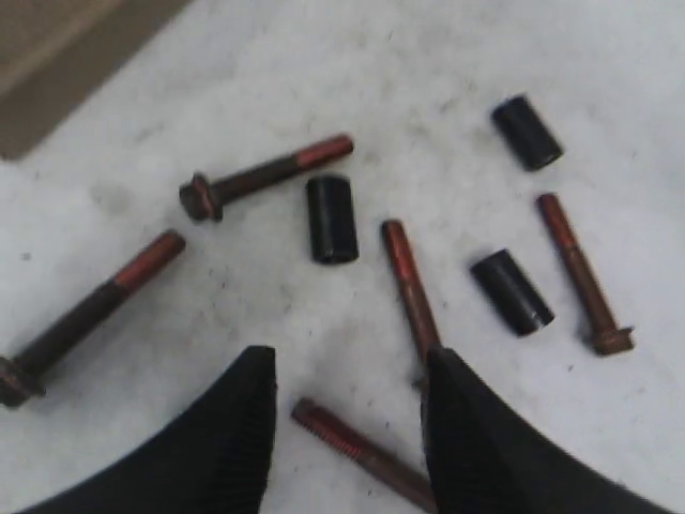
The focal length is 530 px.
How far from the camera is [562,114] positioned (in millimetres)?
259

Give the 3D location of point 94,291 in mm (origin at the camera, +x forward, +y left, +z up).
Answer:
(173, 81, -19)

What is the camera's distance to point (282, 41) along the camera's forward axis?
0.233 m

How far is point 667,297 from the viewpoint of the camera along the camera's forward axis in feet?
0.782

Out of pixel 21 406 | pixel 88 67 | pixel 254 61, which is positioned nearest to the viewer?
pixel 21 406

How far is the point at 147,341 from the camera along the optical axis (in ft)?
0.591

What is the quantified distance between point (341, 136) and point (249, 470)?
0.488 feet

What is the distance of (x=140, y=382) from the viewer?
175 millimetres

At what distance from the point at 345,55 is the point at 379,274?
10.2 centimetres

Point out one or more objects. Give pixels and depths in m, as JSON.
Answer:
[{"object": "rusty bolt", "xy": [359, 451], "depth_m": 0.177}]

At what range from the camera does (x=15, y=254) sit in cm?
17.9

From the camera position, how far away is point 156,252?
182mm

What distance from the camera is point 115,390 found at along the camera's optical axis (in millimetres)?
173

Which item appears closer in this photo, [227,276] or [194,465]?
[194,465]

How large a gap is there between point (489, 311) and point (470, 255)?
2.4 cm

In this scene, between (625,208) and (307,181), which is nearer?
(307,181)

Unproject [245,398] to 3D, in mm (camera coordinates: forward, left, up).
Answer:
(90, 17, -28)

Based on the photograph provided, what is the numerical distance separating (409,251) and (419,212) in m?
0.023
